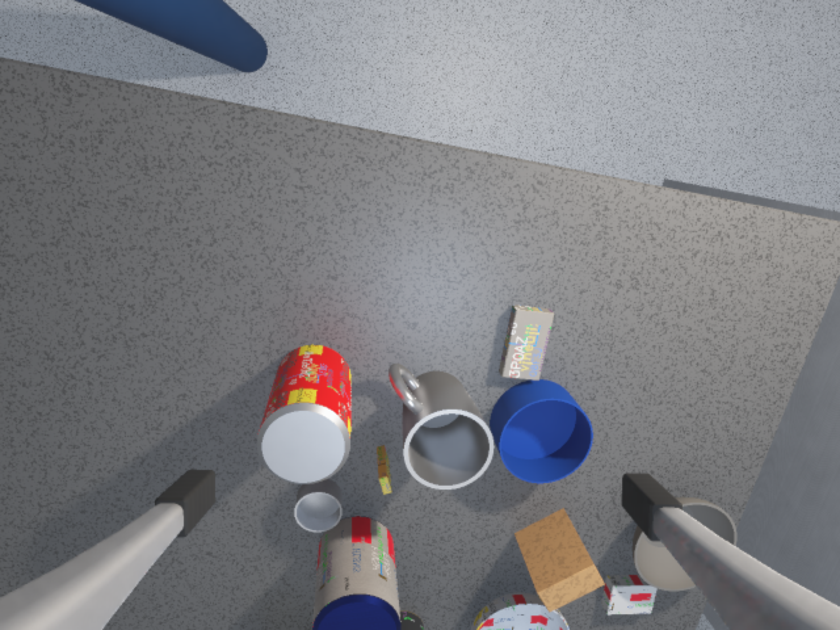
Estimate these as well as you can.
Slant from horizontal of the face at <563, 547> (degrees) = 90°
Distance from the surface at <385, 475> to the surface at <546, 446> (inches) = 7 inches
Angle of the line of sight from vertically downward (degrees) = 19°
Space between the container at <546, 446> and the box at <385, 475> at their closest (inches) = 4 inches
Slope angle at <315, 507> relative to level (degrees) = 0°
